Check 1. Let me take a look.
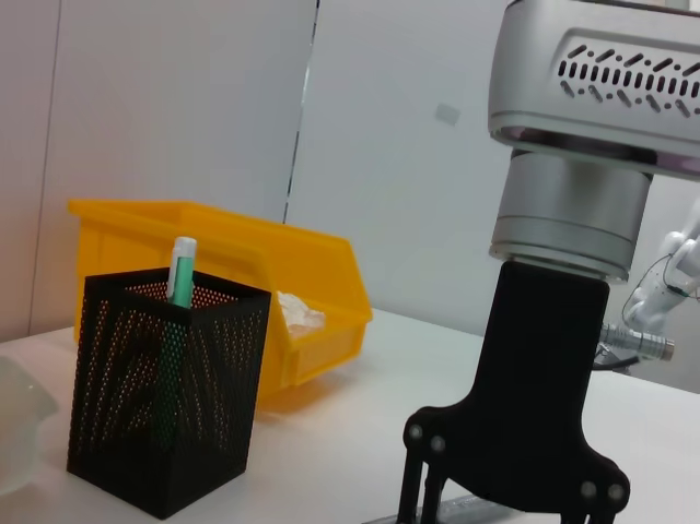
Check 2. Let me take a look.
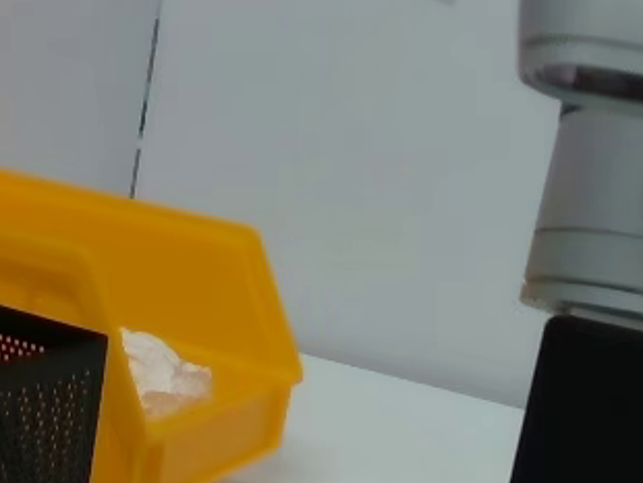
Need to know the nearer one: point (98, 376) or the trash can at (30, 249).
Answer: point (98, 376)
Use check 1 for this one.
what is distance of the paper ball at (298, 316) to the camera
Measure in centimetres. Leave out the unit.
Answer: 52.9
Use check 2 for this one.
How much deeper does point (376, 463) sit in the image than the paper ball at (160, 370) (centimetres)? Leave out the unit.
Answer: 13.6
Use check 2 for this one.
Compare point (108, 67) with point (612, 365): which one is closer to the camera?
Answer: point (612, 365)
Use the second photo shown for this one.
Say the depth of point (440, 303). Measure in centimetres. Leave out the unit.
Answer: 84.7
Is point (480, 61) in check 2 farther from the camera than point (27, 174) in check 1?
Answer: Yes.
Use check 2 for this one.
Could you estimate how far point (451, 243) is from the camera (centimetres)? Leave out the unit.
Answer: 84.1
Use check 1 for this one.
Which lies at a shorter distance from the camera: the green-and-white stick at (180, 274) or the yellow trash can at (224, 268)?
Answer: green-and-white stick
